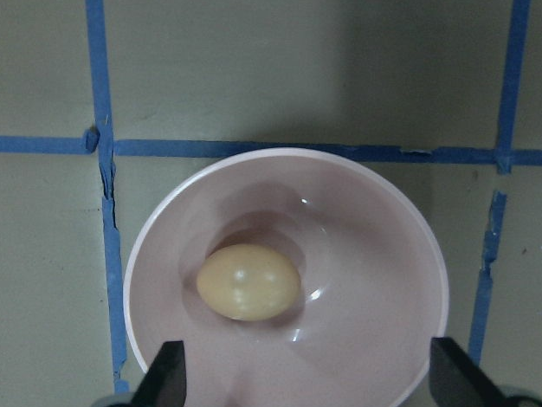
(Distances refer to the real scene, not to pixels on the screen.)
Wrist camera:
[request] Please determine how far apart point x=462, y=280 and point x=119, y=42 are.
[reply] 241 millimetres
[request] Say whether point x=200, y=59 is located less than 330 millimetres from the camera that shot this. True or false?
[reply] true
[request] Estimate the camera's range to point x=389, y=66.
[reply] 216 millimetres
[request] What's the depth of point x=462, y=280 in this frame?
[reply] 246 millimetres
